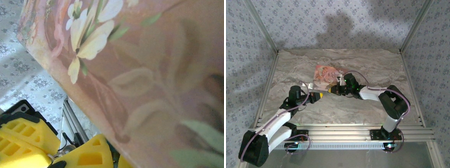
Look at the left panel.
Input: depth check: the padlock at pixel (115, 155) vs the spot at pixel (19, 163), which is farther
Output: The spot at pixel (19, 163).
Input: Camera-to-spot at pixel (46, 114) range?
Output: 64.0cm.
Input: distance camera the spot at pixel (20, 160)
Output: 11.5cm.
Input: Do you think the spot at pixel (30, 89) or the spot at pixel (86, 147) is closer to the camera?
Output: The spot at pixel (86, 147).
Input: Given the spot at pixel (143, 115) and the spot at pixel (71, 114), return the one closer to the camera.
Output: The spot at pixel (143, 115).
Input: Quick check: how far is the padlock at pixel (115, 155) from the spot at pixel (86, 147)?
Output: 1.5cm.
